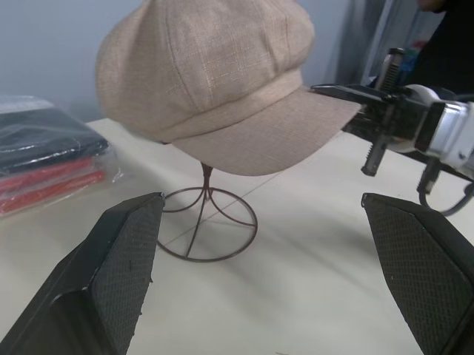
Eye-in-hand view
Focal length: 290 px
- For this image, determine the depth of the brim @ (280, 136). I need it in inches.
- 8.7 inches.
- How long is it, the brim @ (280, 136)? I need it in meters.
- 0.130 meters.
